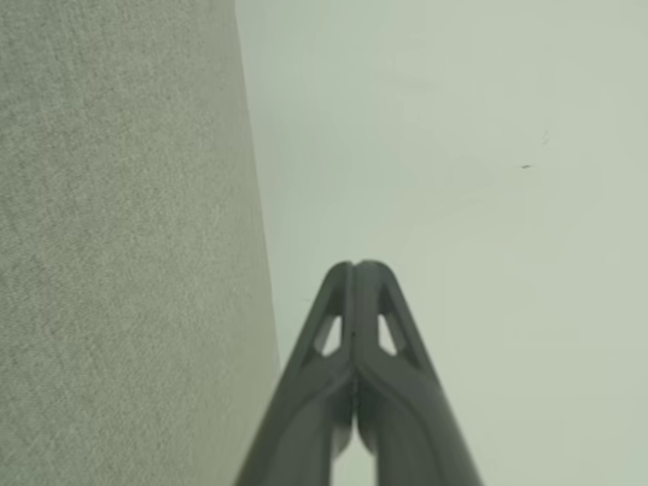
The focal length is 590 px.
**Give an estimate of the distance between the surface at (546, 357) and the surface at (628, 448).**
~173 millimetres

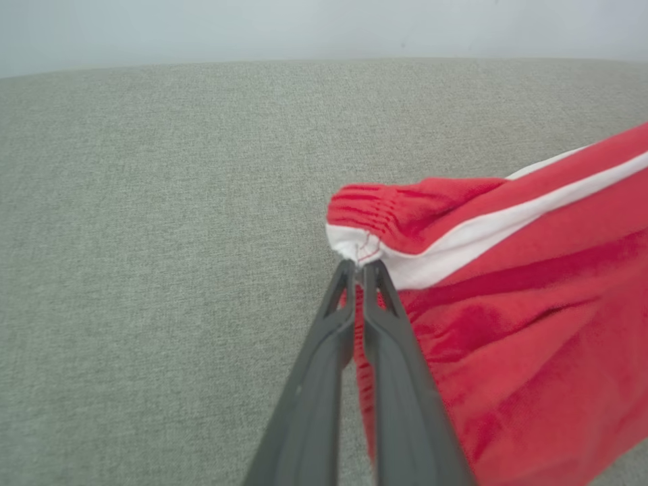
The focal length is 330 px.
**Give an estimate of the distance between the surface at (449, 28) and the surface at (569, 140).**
~281 millimetres

